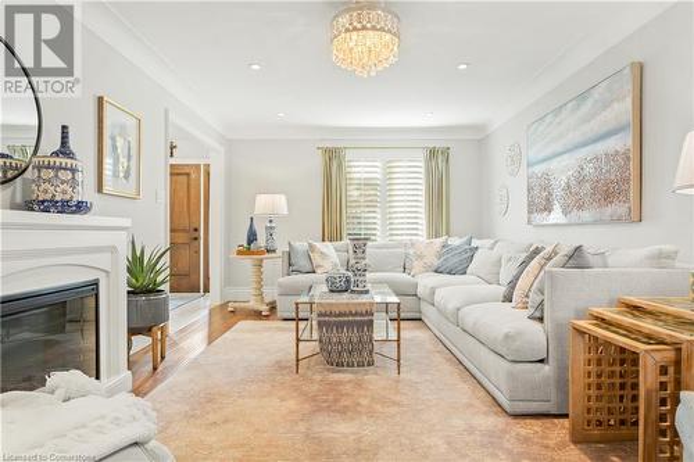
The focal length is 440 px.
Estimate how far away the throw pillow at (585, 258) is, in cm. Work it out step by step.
Endpoints: (564, 264), (606, 264)
Actual size ≈ 25.1 cm
Size in the image = 606 - 564 = 42 px
Distance = focal length · actual size / size in the image = 440 · 25.1 / 42 = 263.0 cm
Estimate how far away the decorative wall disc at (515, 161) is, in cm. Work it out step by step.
Endpoints: (514, 142), (514, 176)
Actual size ≈ 39.8 cm
Size in the image = 176 - 142 = 34 px
Distance = focal length · actual size / size in the image = 440 · 39.8 / 34 = 515.1 cm
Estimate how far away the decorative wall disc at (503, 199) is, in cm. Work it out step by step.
Endpoints: (503, 186), (503, 216)
Actual size ≈ 39.2 cm
Size in the image = 216 - 186 = 30 px
Distance = focal length · actual size / size in the image = 440 · 39.2 / 30 = 574.9 cm
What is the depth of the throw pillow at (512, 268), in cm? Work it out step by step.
Endpoints: (518, 252), (500, 284)
Actual size ≈ 33.8 cm
Size in the image = √((518 - 500)² + (284 - 252)²) = 37 px
Distance = focal length · actual size / size in the image = 440 · 33.8 / 37 = 401.9 cm
